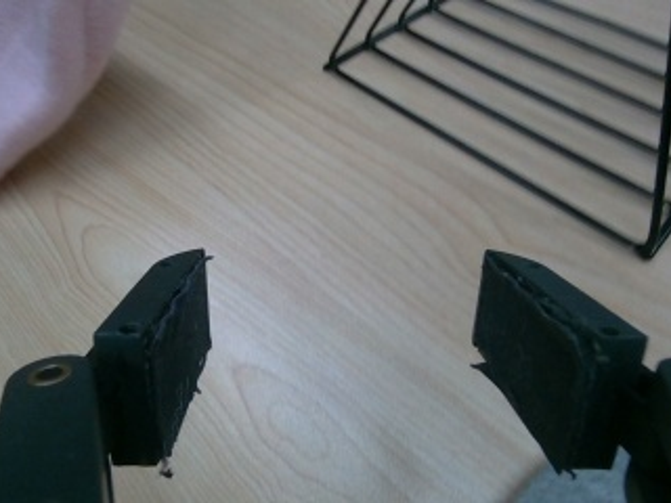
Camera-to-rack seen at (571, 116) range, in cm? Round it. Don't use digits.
Twenty-five centimetres

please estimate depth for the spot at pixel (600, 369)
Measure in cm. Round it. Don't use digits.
Seven centimetres

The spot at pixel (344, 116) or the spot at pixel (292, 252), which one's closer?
The spot at pixel (292, 252)

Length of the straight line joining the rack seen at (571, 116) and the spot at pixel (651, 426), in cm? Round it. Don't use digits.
Twenty-three centimetres

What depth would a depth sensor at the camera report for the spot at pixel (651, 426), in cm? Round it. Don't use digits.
Six centimetres

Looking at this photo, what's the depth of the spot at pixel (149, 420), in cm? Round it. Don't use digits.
Seven centimetres

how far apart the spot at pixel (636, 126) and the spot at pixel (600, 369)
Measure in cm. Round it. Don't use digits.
Twenty-three centimetres

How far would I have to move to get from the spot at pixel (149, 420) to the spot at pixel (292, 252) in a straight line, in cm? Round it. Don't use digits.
Thirteen centimetres

